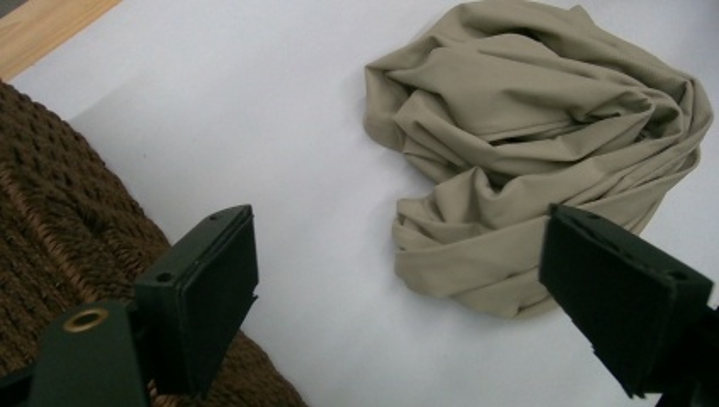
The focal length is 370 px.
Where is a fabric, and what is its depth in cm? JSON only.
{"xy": [533, 112], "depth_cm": 21.2}
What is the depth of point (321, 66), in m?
0.297
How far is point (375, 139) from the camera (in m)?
0.272
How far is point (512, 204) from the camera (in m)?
0.203
